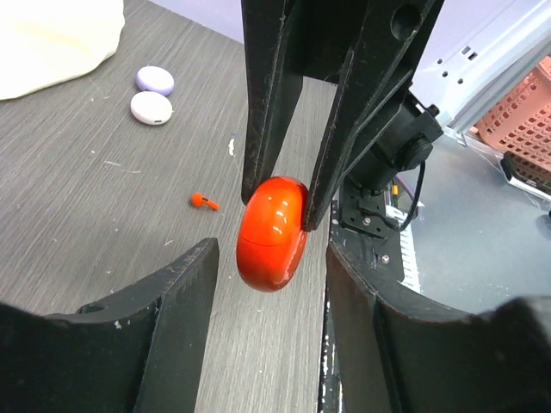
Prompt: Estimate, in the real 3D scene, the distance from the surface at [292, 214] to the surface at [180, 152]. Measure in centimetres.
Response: roughly 32.1 centimetres

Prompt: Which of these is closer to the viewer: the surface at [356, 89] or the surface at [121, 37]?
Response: the surface at [356, 89]

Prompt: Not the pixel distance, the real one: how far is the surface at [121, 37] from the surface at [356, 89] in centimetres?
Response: roughly 51.5 centimetres

